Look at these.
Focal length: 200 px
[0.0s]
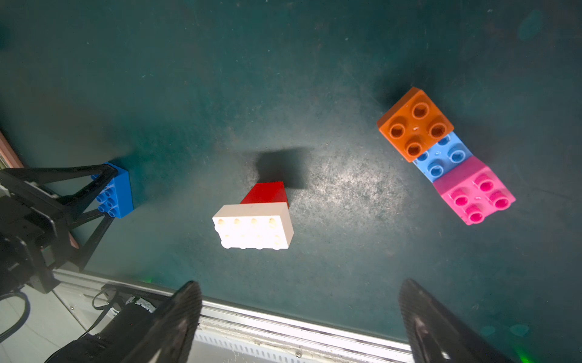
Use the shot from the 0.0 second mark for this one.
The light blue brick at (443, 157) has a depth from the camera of 14.9 cm.
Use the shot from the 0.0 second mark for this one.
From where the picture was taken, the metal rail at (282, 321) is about 32.5 cm away.
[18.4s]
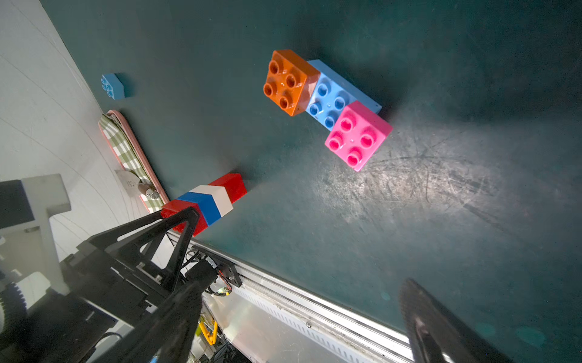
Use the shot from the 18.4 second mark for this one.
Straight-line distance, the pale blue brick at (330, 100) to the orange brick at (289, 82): 3.4 cm.
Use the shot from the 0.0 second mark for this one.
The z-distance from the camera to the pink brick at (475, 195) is 13.7 cm.
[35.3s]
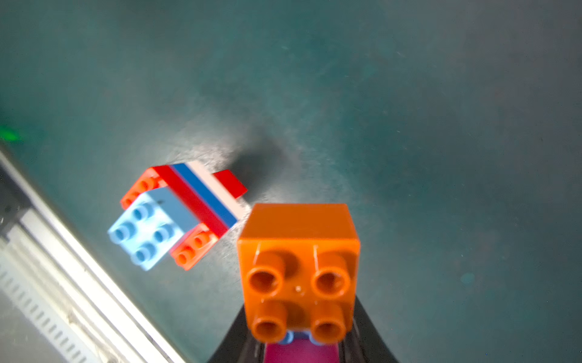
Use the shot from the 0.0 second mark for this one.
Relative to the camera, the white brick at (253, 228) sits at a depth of 17.3 cm.
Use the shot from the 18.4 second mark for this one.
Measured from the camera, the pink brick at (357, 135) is 13.5 cm away.
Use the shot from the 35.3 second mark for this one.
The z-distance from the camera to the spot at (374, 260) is 23.3 cm.
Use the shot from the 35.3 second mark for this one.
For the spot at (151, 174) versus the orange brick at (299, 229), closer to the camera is the orange brick at (299, 229).
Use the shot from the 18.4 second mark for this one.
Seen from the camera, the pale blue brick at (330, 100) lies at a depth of 15.7 cm.
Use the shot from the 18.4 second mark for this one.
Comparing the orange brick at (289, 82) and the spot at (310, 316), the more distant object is the spot at (310, 316).
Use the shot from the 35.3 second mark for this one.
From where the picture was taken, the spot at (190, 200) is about 14.4 cm away.
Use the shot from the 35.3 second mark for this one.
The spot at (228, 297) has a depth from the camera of 25.4 cm.
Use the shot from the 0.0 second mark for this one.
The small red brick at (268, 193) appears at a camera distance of 20.1 cm.
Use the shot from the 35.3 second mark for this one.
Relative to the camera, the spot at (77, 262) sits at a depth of 26.4 cm.
